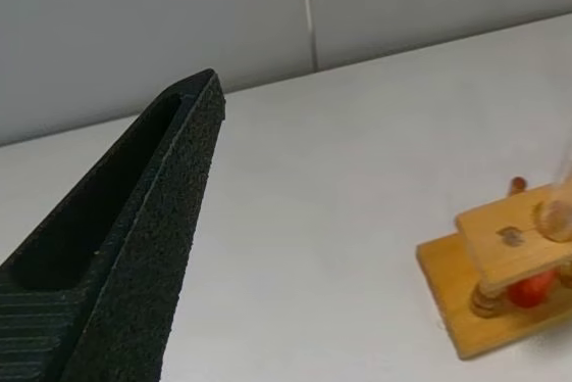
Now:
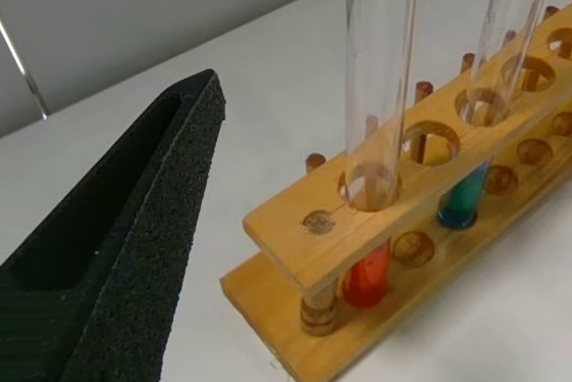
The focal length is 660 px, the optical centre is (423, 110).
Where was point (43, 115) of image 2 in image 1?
[312, 71]
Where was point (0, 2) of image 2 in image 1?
out of view
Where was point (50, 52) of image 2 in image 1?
[333, 25]
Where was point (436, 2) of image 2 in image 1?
out of view
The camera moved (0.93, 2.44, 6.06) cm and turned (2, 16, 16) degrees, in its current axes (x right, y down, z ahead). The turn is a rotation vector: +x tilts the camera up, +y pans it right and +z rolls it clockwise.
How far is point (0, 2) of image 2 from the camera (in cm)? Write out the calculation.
Match in image 1: out of view, so can't triangulate
Estimated depth: about 32.0 cm
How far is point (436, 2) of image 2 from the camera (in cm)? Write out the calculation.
Match in image 1: out of view, so can't triangulate
Estimated depth: about 45.4 cm
